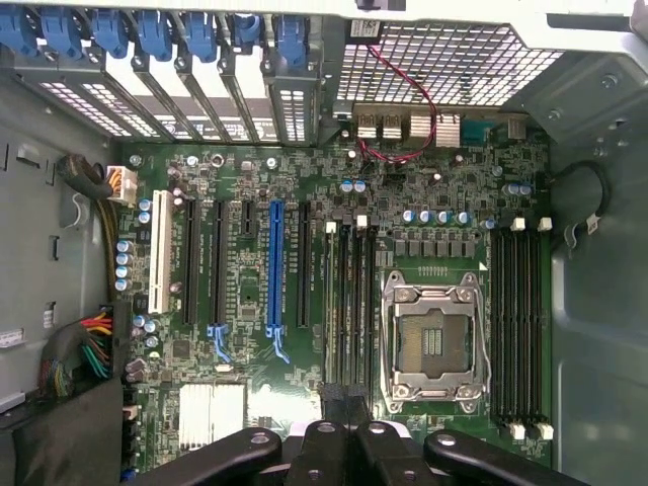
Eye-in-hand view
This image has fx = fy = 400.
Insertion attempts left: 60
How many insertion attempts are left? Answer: There are 60 insertion attempts left.
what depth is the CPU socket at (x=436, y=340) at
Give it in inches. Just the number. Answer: 11.7
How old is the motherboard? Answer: Can't tell from the photo.
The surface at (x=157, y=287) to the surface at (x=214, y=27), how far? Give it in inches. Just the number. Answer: 6.8
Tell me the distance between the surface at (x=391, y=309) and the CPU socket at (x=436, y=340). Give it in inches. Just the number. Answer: 1.6
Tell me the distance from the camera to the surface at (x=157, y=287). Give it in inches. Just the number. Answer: 10.9
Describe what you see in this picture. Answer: A black gripper reaches into an open metal computer case holding a green motherboard with a CPU socket, memory slots, expansion slots and cables.
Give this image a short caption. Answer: A robot gripper over a green motherboard inside an open computer case.
